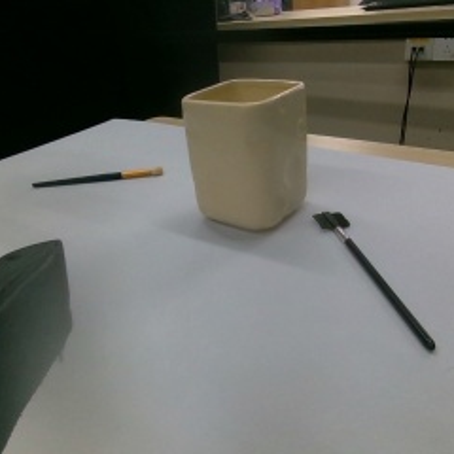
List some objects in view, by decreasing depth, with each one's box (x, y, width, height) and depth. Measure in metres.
- black paintbrush: [32, 166, 131, 21]; 0.491 m
- beige ceramic cup: [182, 79, 124, 152]; 0.305 m

